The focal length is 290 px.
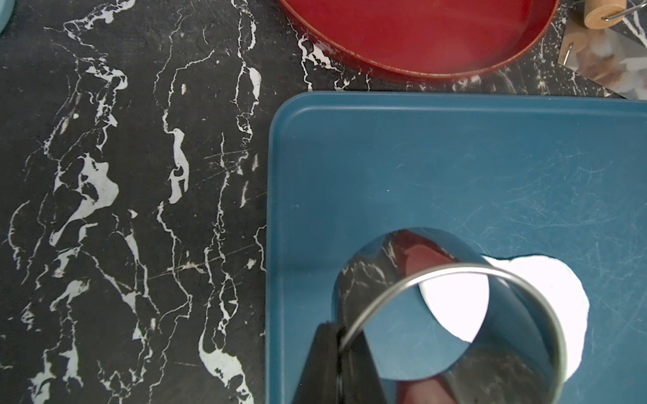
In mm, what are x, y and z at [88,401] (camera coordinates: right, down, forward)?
(-134, 106, 188)

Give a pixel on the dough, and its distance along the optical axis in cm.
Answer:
[566, 298], 20.8 cm

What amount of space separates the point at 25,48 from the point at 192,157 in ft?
0.477

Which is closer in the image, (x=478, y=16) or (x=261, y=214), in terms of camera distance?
(x=261, y=214)

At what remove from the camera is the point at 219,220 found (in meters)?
0.210

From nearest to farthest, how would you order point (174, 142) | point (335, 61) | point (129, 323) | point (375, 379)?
point (375, 379), point (129, 323), point (174, 142), point (335, 61)

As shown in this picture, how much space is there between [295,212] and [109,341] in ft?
0.432

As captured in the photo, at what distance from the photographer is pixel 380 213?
0.705 feet

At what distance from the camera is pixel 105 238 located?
0.666 feet

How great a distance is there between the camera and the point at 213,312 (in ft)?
0.658

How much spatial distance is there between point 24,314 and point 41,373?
1.35 inches

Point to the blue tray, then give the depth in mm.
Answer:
(475, 171), 226 mm

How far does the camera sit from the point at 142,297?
199 millimetres

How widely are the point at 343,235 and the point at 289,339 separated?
0.071m

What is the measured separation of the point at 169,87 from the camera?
0.732 ft

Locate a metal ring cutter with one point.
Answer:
[453,294]

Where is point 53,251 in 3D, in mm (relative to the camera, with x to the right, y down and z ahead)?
(-170, 28, 200)

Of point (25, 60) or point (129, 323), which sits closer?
point (129, 323)

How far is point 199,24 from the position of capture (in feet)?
0.768

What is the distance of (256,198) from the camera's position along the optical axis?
0.215 meters
